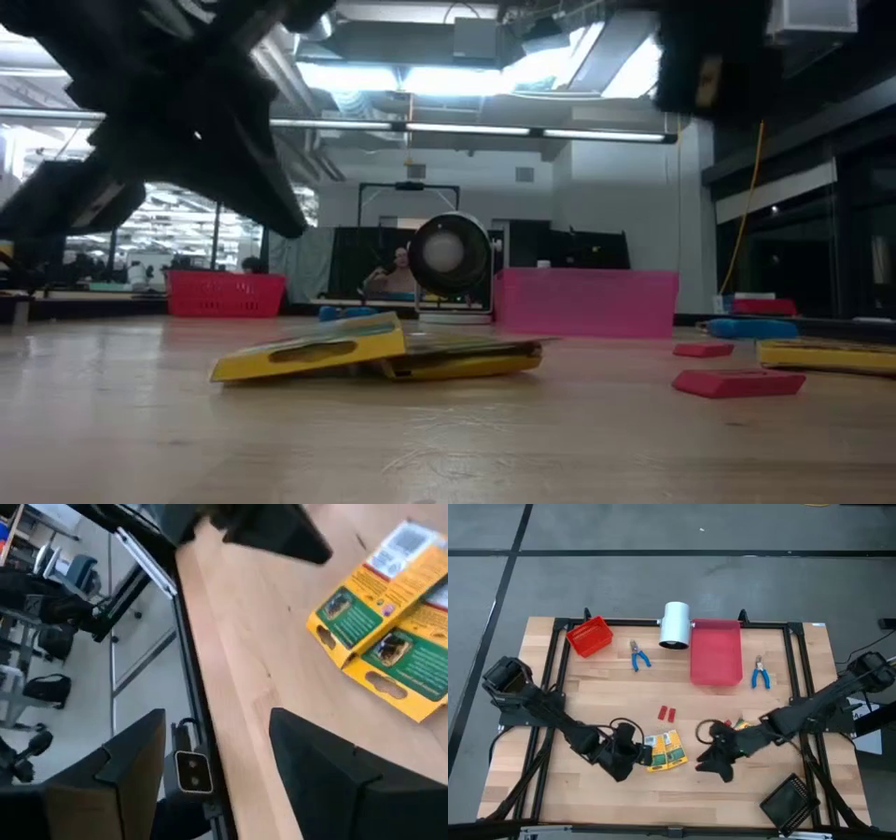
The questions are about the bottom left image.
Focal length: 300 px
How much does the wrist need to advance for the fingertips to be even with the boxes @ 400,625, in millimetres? 127 millimetres
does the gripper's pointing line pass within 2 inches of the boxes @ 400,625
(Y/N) N
